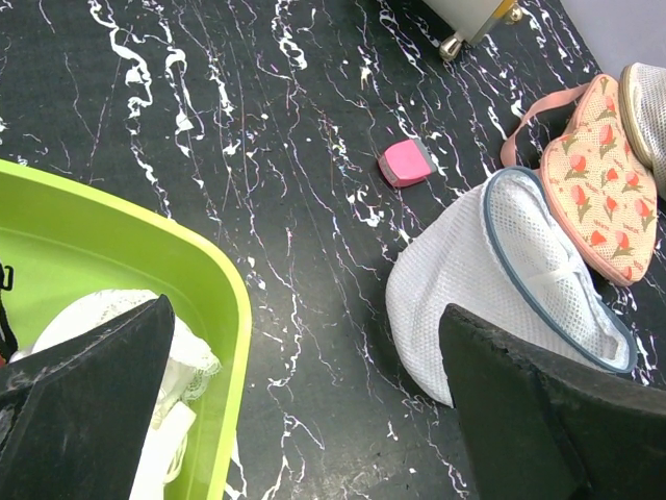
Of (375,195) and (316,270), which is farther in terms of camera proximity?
(375,195)

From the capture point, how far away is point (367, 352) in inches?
15.40

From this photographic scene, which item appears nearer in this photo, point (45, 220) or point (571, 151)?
point (45, 220)

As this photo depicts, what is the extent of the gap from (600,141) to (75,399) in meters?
0.633

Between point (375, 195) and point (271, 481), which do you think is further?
point (375, 195)

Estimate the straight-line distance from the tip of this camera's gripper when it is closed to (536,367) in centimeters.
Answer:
7.7

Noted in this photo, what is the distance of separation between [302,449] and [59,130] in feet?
1.042

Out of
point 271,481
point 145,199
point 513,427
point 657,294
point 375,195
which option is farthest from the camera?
point 657,294

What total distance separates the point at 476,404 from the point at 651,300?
58.1 centimetres

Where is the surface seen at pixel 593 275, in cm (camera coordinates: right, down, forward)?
(30.7, 3.0, 54.4)

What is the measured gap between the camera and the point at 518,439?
0.304 ft

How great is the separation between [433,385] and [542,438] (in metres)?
0.294

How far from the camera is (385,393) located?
38.4cm

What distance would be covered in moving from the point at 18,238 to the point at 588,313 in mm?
437

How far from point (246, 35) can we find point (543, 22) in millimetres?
506

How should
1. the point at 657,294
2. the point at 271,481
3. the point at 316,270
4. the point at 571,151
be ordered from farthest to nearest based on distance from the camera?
the point at 657,294
the point at 571,151
the point at 316,270
the point at 271,481

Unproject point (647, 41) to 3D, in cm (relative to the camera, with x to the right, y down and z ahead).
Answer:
(48.6, -32.3, 71.7)

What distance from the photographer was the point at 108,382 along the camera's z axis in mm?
100

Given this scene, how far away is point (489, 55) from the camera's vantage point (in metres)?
0.625

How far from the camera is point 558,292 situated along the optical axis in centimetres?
37.4

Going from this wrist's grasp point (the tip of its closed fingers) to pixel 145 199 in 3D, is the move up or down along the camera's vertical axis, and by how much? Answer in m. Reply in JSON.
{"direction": "up", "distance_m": 0.061}

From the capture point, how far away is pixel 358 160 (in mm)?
465

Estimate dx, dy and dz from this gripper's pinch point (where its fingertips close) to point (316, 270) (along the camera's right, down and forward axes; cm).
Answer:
(-0.5, -0.2, 25.1)

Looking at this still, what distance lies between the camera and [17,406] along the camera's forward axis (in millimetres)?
69

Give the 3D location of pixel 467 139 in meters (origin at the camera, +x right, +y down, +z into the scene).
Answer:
(0.159, -0.132, 0.544)

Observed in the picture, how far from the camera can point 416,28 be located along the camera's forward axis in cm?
58.3

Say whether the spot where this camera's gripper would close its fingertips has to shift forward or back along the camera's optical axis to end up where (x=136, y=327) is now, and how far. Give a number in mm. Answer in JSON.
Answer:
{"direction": "back", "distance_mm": 32}
